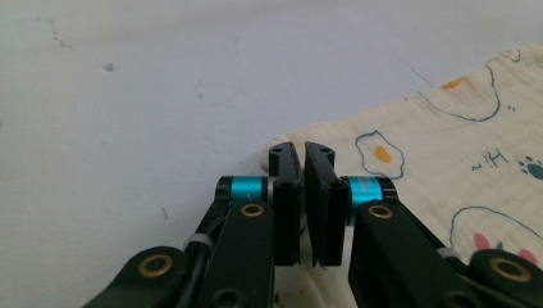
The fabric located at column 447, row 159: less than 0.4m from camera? Yes.
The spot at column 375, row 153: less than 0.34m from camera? Yes.
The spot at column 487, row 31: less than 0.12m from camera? No.
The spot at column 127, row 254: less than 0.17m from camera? Yes.
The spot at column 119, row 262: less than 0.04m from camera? No.
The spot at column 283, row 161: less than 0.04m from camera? No.
